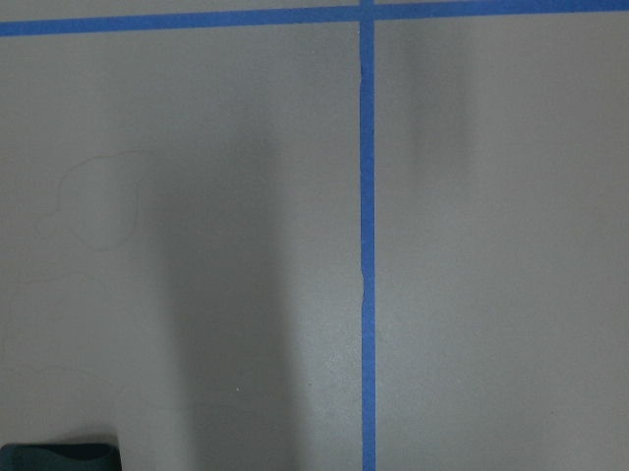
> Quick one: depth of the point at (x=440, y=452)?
341 millimetres
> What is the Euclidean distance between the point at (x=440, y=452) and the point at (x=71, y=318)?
298 millimetres
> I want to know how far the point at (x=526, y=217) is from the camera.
317 millimetres
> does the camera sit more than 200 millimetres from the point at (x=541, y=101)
yes
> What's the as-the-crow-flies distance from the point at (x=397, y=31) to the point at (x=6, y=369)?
387 millimetres
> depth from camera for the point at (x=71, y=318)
345 millimetres
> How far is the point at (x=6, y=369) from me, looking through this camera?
352 millimetres
